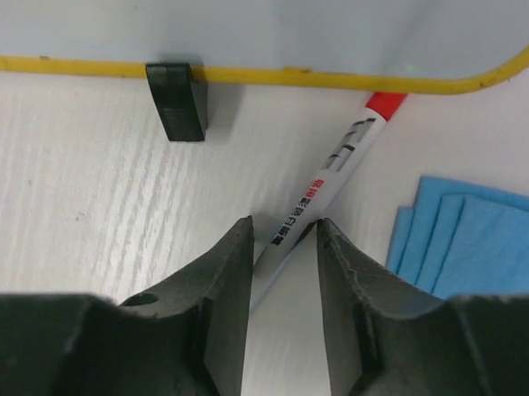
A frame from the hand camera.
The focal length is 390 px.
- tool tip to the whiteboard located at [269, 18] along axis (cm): 2.1
